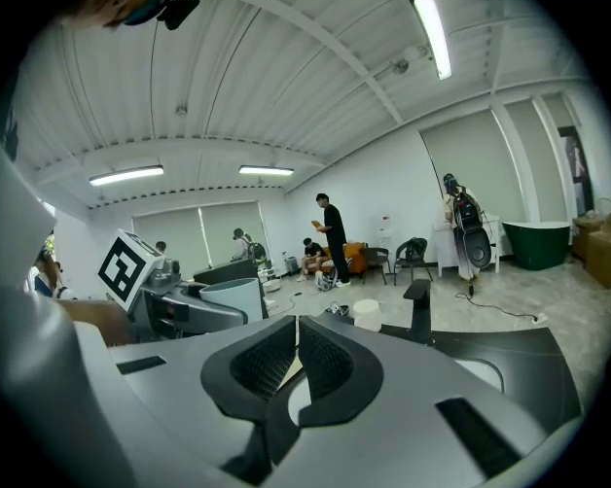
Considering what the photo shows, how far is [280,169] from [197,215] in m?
2.392

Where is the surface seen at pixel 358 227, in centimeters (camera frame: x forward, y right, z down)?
(316.7, 118.4, -35.6)

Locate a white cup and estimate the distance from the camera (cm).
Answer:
[366,314], 39.0 cm

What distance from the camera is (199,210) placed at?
3151 millimetres

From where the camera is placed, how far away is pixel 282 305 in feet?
8.144

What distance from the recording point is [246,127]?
168.1cm

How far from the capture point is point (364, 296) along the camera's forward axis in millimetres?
2071

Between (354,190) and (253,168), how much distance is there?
6.942 ft

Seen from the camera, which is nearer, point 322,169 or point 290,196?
point 322,169

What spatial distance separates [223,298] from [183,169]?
317.9 centimetres

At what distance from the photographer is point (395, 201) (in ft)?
8.158

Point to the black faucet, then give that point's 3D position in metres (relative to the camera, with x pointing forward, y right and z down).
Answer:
[418,305], at (0.289, 0.272, 0.149)

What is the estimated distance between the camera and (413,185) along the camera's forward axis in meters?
2.183

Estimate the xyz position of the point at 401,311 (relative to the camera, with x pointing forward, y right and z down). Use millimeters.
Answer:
(1469, 1125, 794)

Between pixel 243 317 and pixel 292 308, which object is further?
pixel 292 308

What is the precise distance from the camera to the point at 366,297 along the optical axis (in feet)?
6.654

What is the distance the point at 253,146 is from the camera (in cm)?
205.6

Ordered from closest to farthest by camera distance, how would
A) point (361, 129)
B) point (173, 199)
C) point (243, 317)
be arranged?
point (243, 317), point (361, 129), point (173, 199)

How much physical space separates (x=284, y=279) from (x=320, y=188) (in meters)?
2.678
